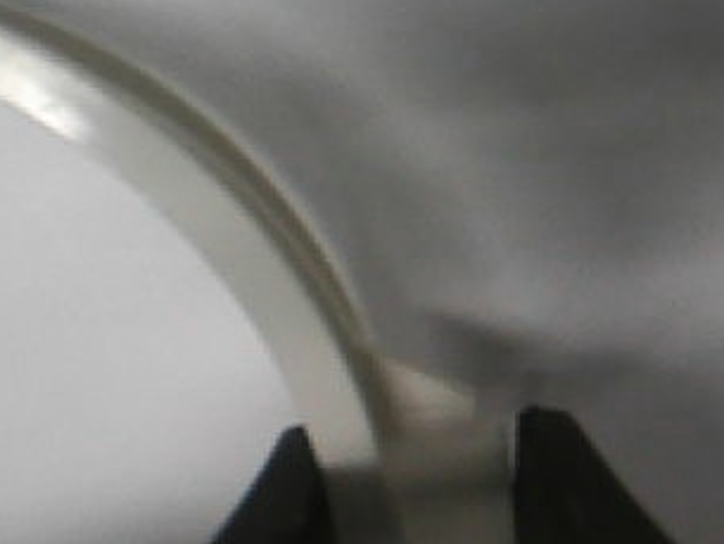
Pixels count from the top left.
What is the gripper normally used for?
It is normally used for grasping and holding objects.
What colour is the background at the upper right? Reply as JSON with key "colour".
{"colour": "grey"}
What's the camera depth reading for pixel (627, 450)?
140 mm
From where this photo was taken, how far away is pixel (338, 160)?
137 mm
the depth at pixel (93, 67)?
108 mm
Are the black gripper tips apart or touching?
The black gripper tips are apart.
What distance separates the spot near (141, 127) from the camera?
104 mm
